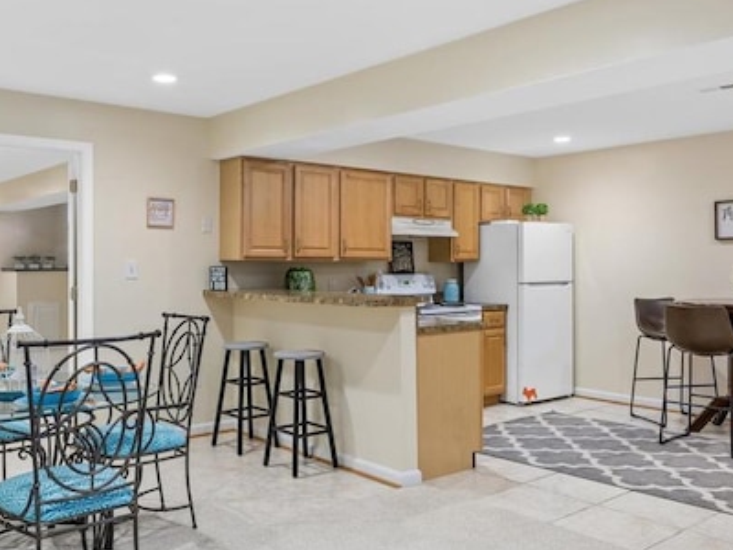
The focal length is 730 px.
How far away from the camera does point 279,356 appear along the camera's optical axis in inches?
176

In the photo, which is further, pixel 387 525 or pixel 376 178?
pixel 376 178

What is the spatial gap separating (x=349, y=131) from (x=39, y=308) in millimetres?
6901

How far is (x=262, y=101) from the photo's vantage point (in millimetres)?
4864

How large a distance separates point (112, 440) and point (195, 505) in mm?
700

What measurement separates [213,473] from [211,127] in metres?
2.56

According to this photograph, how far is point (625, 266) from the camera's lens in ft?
22.1

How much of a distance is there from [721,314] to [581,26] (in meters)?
2.69

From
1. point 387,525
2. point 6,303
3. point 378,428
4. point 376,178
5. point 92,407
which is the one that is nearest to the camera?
point 92,407

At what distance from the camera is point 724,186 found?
20.0 ft

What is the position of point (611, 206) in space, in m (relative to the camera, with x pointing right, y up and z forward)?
(2.24, 0.63, 6.84)

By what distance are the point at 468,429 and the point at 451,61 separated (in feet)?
7.12

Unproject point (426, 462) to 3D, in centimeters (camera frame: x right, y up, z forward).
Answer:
(34, -108, 422)

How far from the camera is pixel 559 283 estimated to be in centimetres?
680

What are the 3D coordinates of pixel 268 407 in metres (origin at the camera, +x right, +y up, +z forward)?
(-0.67, -0.90, 4.92)

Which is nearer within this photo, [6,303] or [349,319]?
[349,319]

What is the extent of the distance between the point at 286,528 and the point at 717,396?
3.94m

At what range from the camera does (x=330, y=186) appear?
18.8 ft

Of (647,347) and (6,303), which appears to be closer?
(647,347)

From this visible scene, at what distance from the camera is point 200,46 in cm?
365

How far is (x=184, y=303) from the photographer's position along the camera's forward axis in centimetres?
522

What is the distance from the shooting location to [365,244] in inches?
235

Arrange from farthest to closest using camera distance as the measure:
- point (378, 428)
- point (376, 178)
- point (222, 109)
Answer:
point (376, 178) > point (222, 109) > point (378, 428)
